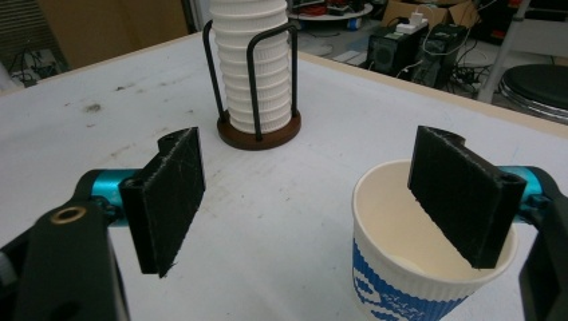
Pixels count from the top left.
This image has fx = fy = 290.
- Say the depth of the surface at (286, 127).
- 13.9 inches
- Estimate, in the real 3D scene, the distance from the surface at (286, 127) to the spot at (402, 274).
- 9.7 inches
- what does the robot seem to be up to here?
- it looks like it's handling paper cups at a table, maybe picking one up or stacking it.
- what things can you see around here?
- gripper fingers, paper cup, stack of white cups in a rack, table, black stool, cables, boxes
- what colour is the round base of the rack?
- the base is brown.
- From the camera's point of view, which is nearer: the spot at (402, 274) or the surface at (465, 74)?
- The spot at (402, 274)
